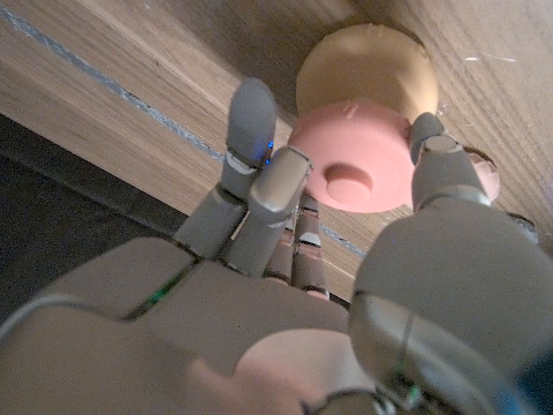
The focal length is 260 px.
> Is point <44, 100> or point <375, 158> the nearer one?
Point <375, 158>.
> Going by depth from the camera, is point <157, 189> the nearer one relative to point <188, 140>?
No.
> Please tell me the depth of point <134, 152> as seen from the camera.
It's roughly 373 mm from the lens.
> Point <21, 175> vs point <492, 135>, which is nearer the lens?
Point <492, 135>, by the look of it.
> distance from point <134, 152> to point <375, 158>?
Estimated: 351 mm.
